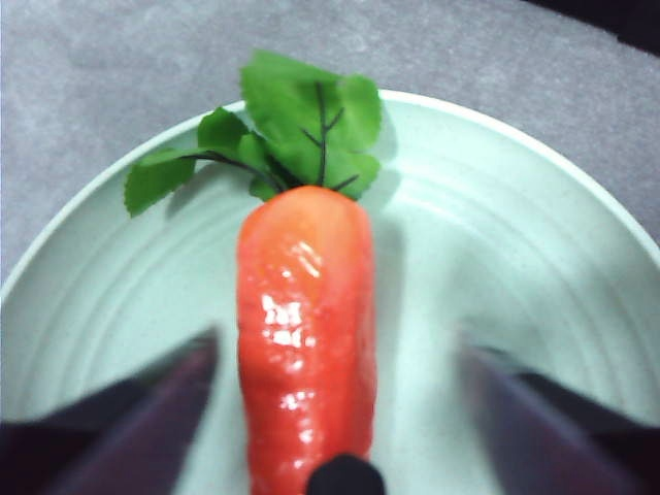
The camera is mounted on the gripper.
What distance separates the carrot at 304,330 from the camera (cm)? 11.1
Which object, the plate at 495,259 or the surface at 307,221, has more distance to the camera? plate at 495,259
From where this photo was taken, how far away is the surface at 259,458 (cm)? 10.9
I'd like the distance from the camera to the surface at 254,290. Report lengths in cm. 11.7
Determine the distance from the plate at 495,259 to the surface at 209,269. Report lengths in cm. 9.5
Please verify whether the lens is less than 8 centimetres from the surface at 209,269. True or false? False
